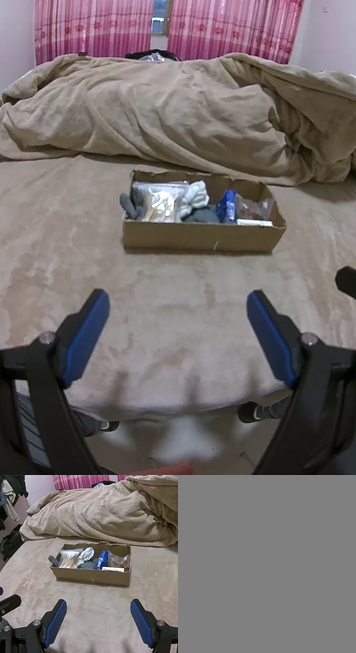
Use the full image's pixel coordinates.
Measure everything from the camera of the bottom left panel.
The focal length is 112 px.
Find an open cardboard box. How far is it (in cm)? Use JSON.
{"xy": [92, 576], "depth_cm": 32.8}
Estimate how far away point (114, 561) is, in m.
0.34
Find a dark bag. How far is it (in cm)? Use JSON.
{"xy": [9, 544], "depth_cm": 109.5}
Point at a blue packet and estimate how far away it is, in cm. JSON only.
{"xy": [102, 559], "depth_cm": 33.6}
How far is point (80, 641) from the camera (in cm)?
24.8
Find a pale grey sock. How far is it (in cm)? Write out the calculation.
Pixel: (86, 554)
Edges: (75, 565), (93, 549)
Span in the image = √((93 − 75)² + (565 − 549)²) = 24 px
True span ≈ 8.0 cm
Depth = focal length × true span / span in the image = 112 × 8.0 / 24 = 37.3 cm
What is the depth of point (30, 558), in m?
0.51
